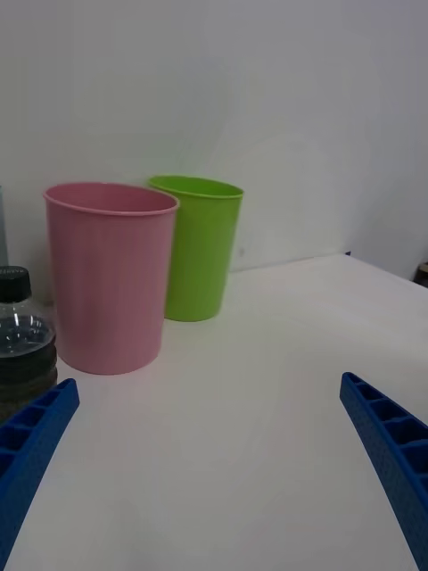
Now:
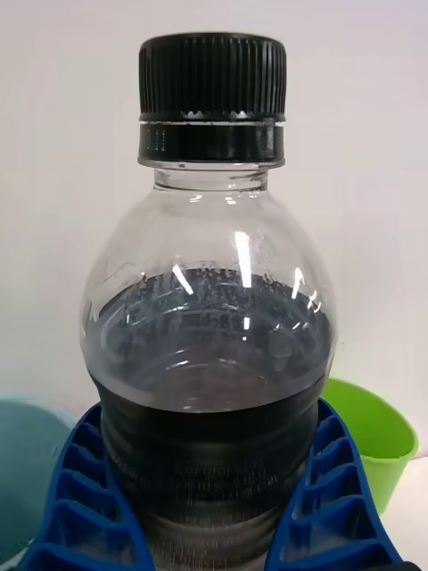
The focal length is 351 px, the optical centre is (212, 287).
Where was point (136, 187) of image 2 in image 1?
out of view
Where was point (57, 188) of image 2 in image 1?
out of view
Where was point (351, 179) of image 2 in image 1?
out of view
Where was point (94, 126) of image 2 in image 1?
out of view
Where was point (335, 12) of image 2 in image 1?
out of view
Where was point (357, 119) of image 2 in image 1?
out of view
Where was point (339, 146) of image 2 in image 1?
out of view
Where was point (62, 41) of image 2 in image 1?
out of view
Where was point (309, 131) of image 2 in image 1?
out of view
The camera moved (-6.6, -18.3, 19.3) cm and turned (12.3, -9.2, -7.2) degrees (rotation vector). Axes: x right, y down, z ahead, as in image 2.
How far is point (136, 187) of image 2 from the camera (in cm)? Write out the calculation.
Same point in image 1: out of view, so can't triangulate
Depth by eye ≈ 30.5 cm
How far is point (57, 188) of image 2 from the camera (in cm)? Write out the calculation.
Same point in image 1: out of view, so can't triangulate
Depth by eye ≈ 28.1 cm
